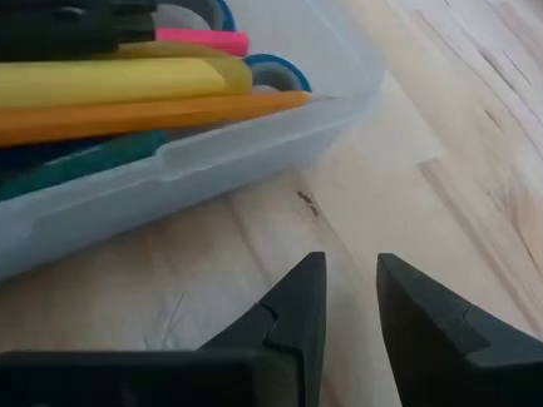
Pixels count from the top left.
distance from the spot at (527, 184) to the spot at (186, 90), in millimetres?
150mm
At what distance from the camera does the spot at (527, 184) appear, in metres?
0.169m
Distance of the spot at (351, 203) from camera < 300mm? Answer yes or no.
Yes
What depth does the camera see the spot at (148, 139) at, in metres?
0.100m
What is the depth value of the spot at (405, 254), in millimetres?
129mm
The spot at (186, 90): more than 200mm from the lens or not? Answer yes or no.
No
